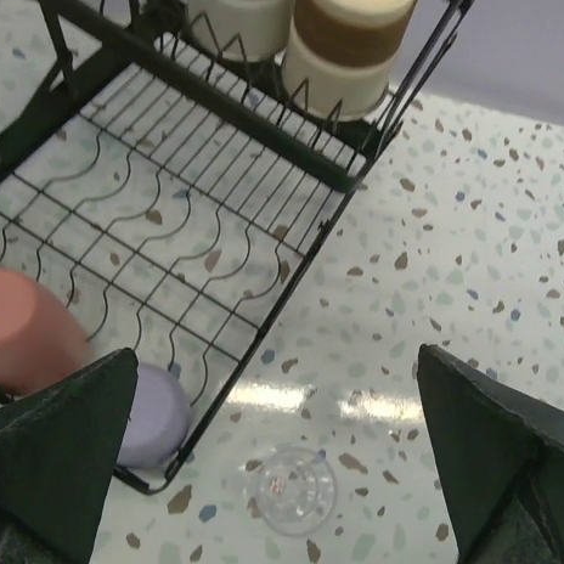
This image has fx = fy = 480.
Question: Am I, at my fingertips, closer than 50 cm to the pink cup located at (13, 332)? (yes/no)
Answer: yes

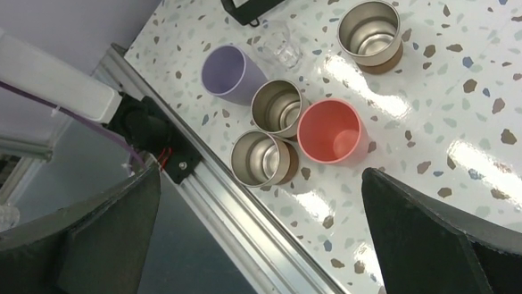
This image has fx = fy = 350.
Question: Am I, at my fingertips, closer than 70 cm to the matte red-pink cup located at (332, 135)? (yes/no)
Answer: yes

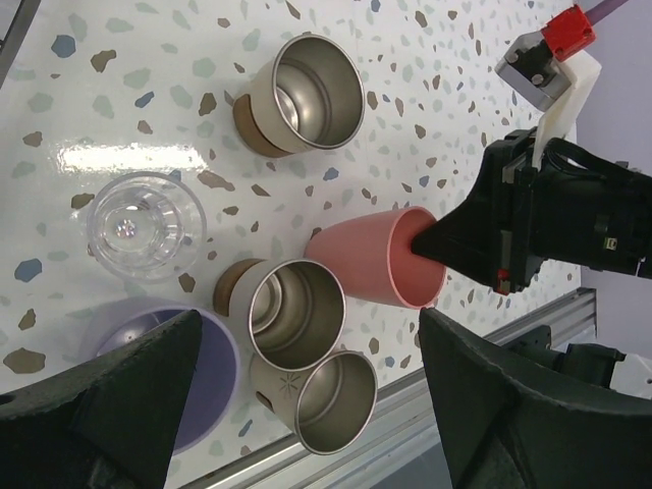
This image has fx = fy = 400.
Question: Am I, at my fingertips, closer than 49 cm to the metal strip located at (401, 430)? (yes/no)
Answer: yes

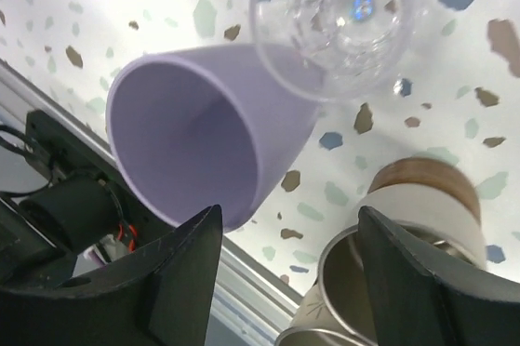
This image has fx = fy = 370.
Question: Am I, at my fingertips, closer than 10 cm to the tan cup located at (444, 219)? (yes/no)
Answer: yes

